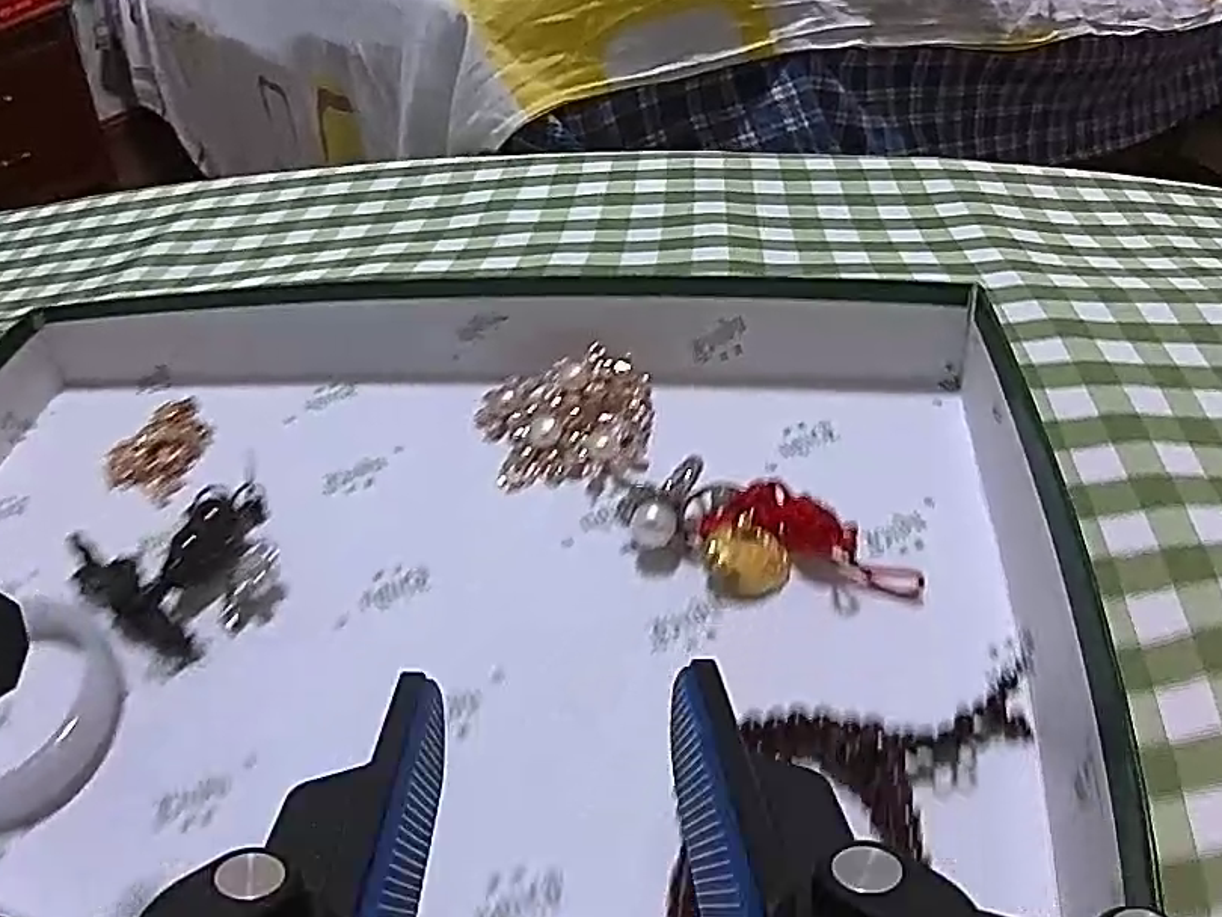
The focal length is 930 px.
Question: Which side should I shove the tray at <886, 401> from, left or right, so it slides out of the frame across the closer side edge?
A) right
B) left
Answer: B

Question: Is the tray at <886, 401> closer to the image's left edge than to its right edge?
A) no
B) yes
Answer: A

